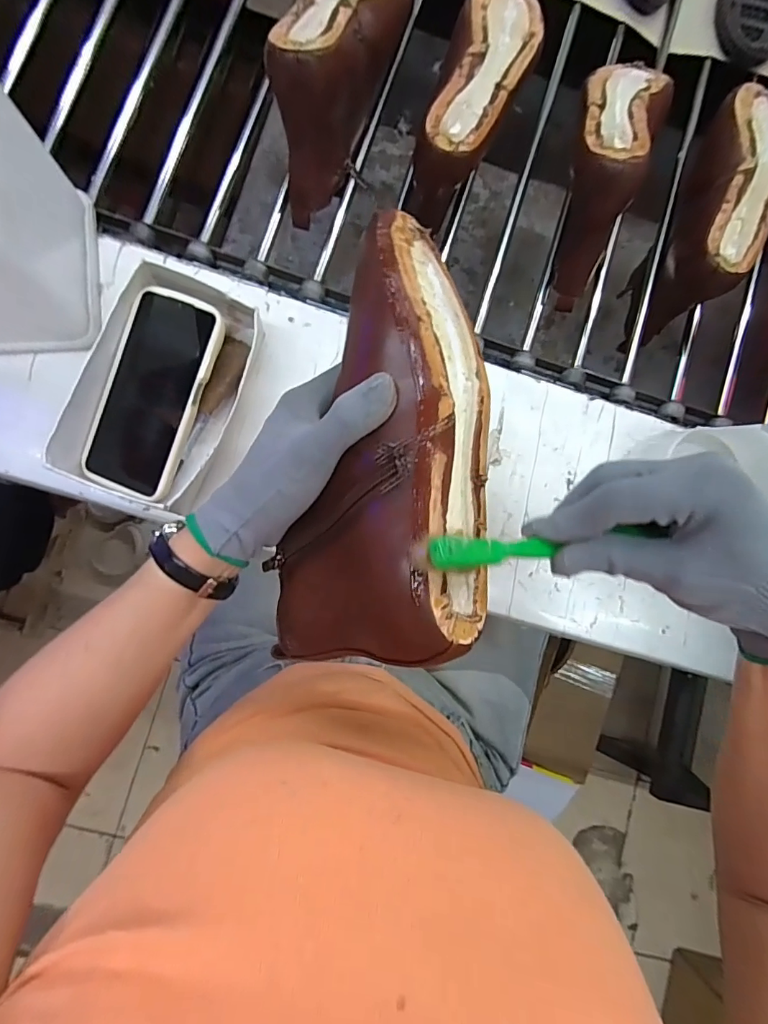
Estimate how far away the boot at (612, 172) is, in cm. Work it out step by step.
Opposite edges: (638, 64), (556, 310)
Real size ≈ 25.8 cm
Apparent size = √((638 - 556)² + (310 - 64)²) = 259 px
Focal length ≈ 480 px
Distance from the camera = focal length × real size / apparent size = 480 × 25.8 / 259 = 47.8 cm
